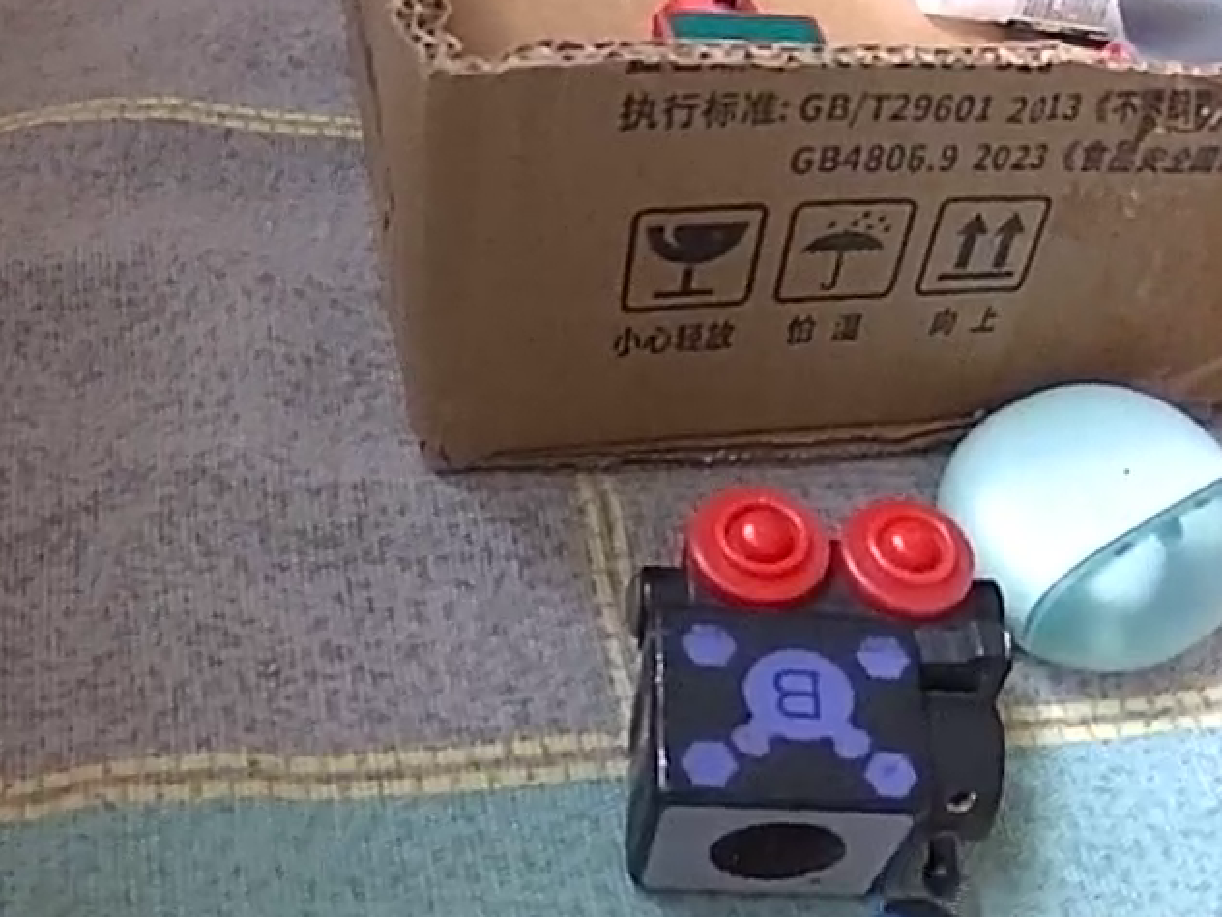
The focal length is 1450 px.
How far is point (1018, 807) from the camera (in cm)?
19.8
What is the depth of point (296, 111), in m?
0.298
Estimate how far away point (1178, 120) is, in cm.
19.2
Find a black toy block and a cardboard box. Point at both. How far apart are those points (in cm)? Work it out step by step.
Black toy block: pixel (818, 680), depth ≈ 17.9 cm
Cardboard box: pixel (604, 209), depth ≈ 19.4 cm
Gap across the image ≈ 6.9 cm
Depth gap = 19.4 - 17.9 = 1.5 cm
Distance = sqrt(gap across the image^2 + depth gap^2) = sqrt(6.9^2 + 1.5^2) = 7.1 cm
